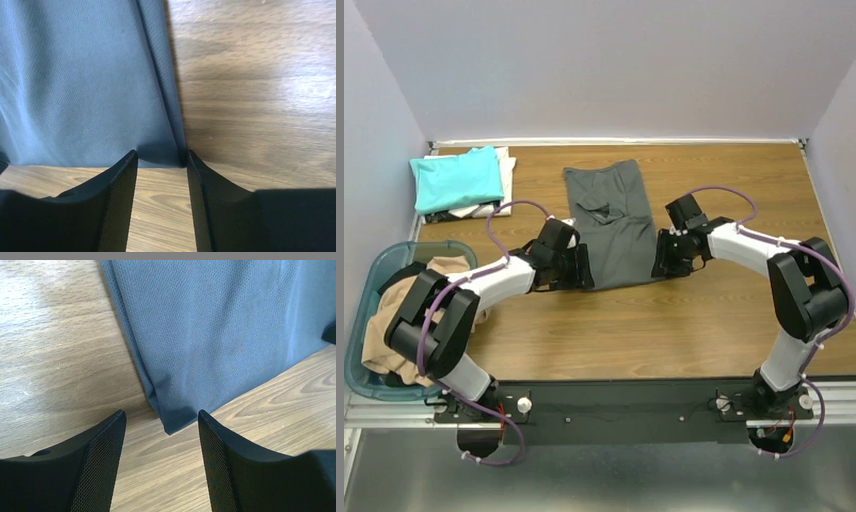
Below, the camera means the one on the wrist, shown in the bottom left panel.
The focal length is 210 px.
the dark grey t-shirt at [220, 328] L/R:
right
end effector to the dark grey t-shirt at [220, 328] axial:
5.3 cm
